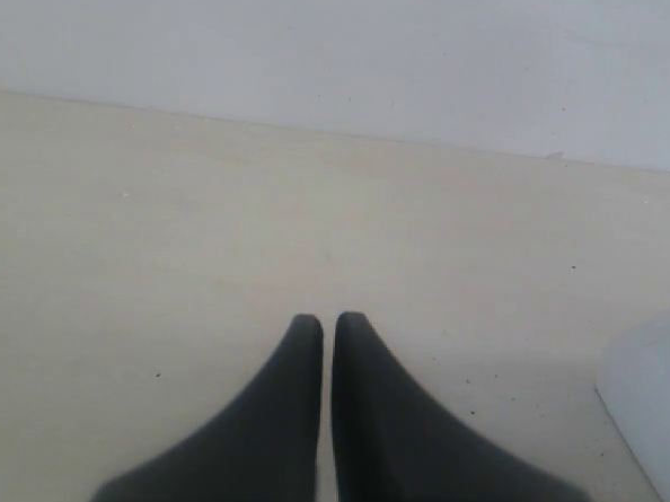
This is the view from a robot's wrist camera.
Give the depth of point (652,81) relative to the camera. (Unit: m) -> It's about 0.672m away.
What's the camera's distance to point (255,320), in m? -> It's roughly 0.388m from the lens.
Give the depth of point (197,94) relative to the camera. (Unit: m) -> It's 0.664m away.
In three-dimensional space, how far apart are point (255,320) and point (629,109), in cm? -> roughly 56.7cm
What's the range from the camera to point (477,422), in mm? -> Estimated at 342mm.
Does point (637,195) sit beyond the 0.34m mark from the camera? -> yes
